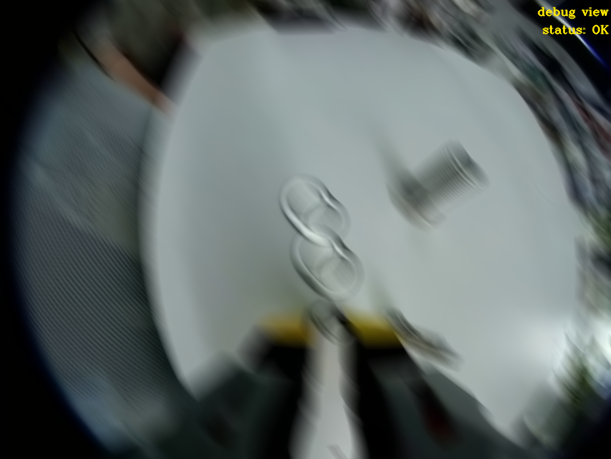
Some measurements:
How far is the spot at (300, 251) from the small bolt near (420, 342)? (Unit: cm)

9.3 centimetres

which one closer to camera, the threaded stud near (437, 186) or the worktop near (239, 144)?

The threaded stud

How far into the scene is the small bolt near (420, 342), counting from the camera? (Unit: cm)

8.9 centimetres

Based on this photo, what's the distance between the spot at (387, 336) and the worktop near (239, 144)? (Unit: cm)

16.6 centimetres

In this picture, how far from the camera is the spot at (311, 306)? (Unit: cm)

12.2 centimetres

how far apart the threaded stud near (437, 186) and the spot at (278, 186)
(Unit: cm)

10.7 centimetres

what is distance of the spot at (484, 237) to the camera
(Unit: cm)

15.5 centimetres

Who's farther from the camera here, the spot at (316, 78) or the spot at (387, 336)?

The spot at (316, 78)

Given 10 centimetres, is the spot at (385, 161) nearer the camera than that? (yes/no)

No

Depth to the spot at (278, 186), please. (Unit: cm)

13.9 centimetres

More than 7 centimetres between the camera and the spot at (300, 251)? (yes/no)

Yes

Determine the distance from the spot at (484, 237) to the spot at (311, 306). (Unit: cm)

17.7 centimetres

